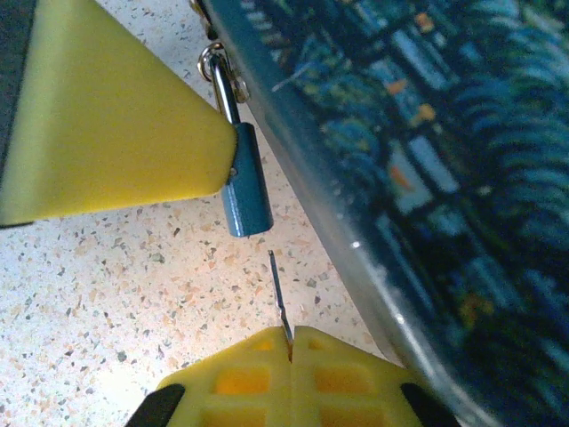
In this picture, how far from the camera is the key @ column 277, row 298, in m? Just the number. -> 0.115
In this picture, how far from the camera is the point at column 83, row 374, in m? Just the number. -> 0.125
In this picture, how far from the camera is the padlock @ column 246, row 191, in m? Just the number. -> 0.076
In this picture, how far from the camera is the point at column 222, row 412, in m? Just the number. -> 0.059
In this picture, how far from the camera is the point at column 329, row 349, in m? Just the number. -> 0.078
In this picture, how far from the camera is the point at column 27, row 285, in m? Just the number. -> 0.143
